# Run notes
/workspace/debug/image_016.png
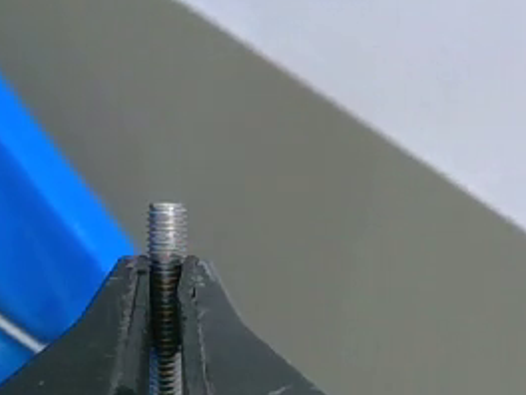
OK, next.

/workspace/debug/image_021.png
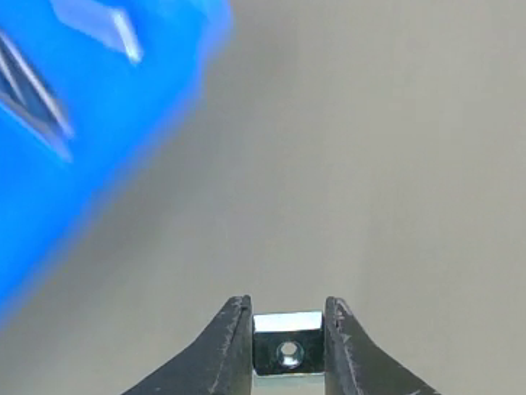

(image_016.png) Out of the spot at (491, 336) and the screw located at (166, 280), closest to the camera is the screw located at (166, 280).
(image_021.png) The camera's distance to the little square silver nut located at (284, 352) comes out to 14 cm.
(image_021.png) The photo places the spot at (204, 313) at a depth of 29 cm.
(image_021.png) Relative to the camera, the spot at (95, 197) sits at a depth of 29 cm.
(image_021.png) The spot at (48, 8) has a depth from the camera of 31 cm.
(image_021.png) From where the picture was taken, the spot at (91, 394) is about 27 cm away.
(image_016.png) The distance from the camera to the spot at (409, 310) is 41 cm.
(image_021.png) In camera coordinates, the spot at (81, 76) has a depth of 30 cm.
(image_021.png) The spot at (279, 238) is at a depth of 31 cm.
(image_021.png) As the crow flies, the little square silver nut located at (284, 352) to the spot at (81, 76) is 21 cm.
